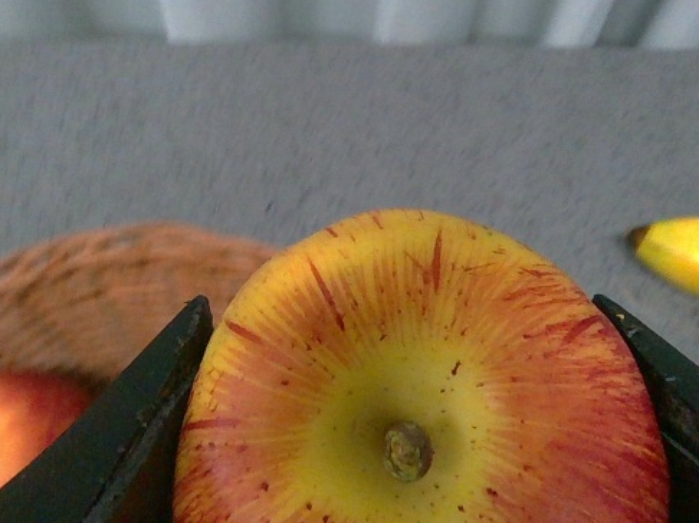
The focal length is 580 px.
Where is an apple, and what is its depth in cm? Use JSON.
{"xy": [417, 385], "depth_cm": 7.2}
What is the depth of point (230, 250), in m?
0.201
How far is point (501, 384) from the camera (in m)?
0.070
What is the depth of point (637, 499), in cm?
6.5
